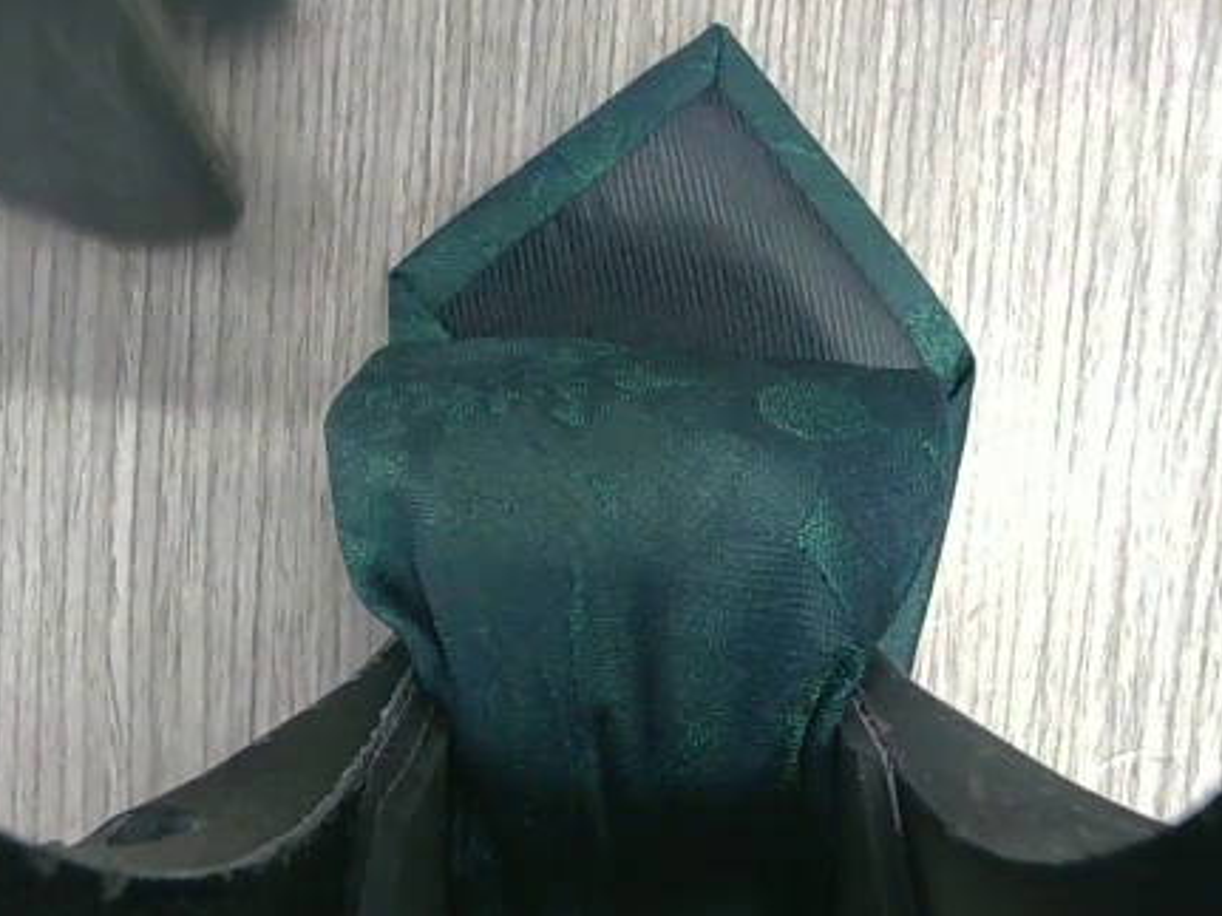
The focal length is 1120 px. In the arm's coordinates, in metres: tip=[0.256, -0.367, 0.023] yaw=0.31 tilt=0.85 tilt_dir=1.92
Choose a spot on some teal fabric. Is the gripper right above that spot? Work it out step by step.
Teal fabric: pixel (639, 557)
Where the gripper would land: (638, 616)
Offset right in the picture ≈ 0.003 m
Offset up in the picture ≈ 0.013 m
Picture right, in the arm's axes = (cos(yaw), sin(yaw)) = (cos(0.31), sin(0.31)) = (0.952, 0.305)
Picture up, in the arm's axes = (-sin(yaw), cos(yaw)) = (-0.305, 0.952)
Move = offset right × picture right + offset up × picture up = 0.003 × (0.952, 0.305) + 0.013 × (-0.305, 0.952) = (-0.001, 0.013) m
Target = tip + move = (0.256, -0.367) + (-0.001, 0.013) = (0.255, -0.354) m
Length of the move = √((-0.001)² + 0.013²) = 0.013 m
Lined up (within 0.02 m)? 0.013 < 0.02, so yes
